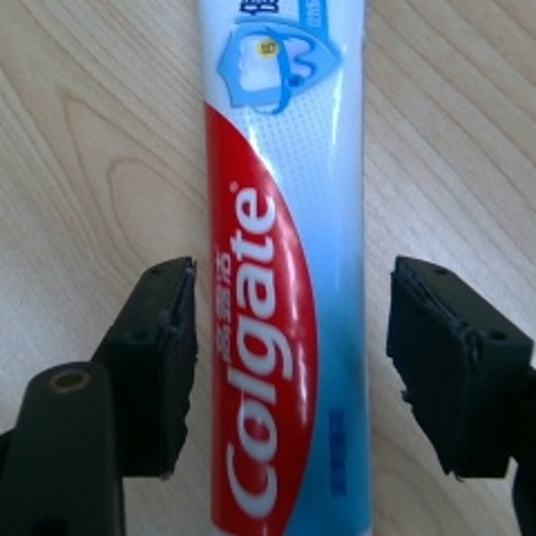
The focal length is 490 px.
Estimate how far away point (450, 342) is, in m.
0.08
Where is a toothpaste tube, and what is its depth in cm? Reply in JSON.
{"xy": [289, 483], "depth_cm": 11.1}
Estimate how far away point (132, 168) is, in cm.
15.3
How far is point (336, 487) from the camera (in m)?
0.11
